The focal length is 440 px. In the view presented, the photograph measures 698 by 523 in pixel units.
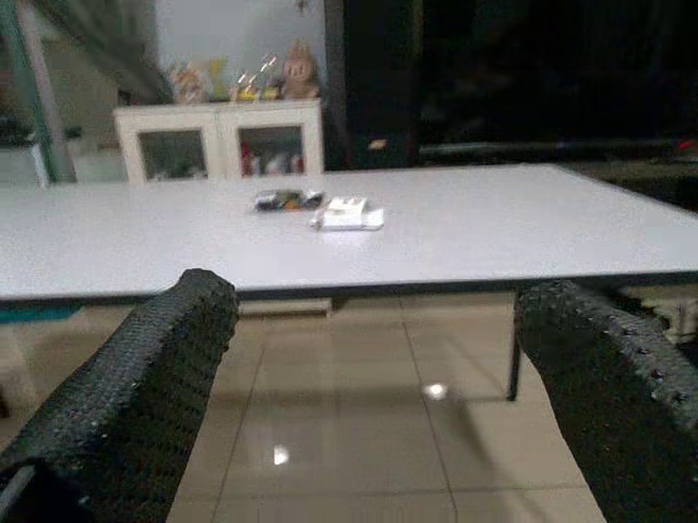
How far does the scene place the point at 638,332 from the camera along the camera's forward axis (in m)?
0.072

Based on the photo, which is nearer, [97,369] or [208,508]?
[97,369]

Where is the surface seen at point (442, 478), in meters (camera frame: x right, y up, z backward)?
(0.224, -0.525, -1.027)

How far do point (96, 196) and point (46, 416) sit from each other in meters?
1.009

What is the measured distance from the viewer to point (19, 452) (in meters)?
0.054

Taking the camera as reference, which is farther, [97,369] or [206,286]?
[206,286]

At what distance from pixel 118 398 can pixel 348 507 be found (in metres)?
1.059

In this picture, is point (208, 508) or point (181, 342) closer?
point (181, 342)

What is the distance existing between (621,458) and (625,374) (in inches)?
0.56

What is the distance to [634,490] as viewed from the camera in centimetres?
6.7

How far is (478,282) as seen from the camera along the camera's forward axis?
1.505ft

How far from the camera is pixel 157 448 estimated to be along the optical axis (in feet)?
0.221

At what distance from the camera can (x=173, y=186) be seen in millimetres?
989

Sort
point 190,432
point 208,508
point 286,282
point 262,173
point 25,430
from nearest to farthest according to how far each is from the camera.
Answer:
point 25,430 → point 190,432 → point 286,282 → point 208,508 → point 262,173

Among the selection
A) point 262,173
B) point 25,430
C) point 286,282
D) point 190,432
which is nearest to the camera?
point 25,430

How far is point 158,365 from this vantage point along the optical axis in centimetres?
6.7

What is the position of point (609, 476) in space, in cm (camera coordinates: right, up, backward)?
(4.4, -3.7, -7.3)

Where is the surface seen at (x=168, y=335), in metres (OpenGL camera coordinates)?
(-0.029, -0.013, -0.072)

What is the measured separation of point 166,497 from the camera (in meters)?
0.071

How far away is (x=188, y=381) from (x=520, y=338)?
0.247 feet

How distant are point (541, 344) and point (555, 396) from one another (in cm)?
1.1

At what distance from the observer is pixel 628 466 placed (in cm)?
6.8

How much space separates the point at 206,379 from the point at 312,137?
1481 mm
